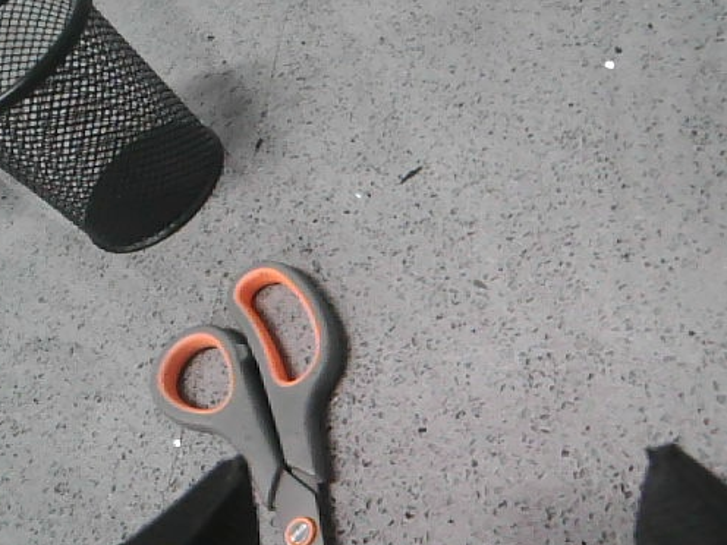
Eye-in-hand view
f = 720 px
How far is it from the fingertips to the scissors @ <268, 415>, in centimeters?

17.3 centimeters

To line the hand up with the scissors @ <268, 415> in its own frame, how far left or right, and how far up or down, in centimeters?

left 6.9 centimeters and down 6.3 centimeters

